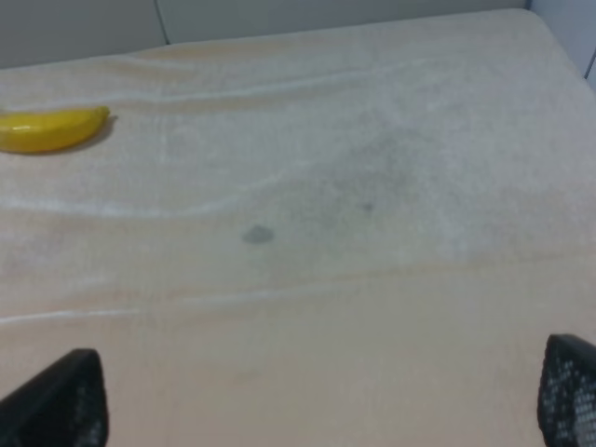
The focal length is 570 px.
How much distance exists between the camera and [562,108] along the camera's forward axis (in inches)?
21.99

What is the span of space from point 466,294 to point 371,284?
7.0 cm

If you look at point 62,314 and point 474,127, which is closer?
point 62,314

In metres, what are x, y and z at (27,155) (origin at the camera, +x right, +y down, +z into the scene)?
(-0.263, -0.067, 0.553)

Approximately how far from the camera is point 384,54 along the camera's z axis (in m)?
0.631

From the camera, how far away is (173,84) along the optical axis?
0.615 meters

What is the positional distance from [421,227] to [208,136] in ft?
0.750

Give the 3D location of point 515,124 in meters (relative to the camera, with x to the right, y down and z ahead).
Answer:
(0.206, -0.095, 0.546)

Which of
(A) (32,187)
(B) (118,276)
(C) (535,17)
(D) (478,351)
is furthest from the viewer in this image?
(C) (535,17)

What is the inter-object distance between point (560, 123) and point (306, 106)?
9.60 inches

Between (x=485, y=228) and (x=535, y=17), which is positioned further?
(x=535, y=17)

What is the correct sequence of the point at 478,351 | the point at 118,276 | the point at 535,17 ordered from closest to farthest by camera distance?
the point at 478,351
the point at 118,276
the point at 535,17

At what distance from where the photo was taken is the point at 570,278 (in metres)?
0.428

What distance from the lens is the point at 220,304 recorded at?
0.430 meters

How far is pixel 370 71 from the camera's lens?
61.1 cm

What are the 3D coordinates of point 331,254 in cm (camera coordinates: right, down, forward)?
(2.6, 2.5, 45.5)

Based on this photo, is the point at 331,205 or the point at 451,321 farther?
the point at 331,205

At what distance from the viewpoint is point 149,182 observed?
20.52 inches

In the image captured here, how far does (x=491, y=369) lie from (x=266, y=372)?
152mm

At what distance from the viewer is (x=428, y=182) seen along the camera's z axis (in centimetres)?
50.1

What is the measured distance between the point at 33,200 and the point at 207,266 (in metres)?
0.183

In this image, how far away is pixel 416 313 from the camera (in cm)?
41.5

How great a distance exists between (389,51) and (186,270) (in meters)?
0.348
